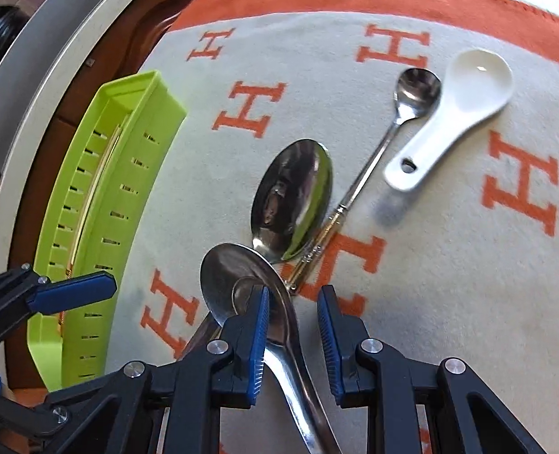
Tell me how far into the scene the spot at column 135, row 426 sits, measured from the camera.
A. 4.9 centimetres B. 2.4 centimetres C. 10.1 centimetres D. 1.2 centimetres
A.
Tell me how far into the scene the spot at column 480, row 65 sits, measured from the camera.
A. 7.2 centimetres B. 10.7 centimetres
B.
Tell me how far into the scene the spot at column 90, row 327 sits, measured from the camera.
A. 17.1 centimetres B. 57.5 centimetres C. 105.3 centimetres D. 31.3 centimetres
A.
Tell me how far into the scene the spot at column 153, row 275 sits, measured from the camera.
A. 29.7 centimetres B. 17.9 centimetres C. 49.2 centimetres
B.
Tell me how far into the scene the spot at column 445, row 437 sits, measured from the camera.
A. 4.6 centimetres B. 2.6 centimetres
A.
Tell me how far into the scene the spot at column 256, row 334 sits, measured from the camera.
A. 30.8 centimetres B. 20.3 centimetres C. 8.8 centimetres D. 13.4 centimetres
C.
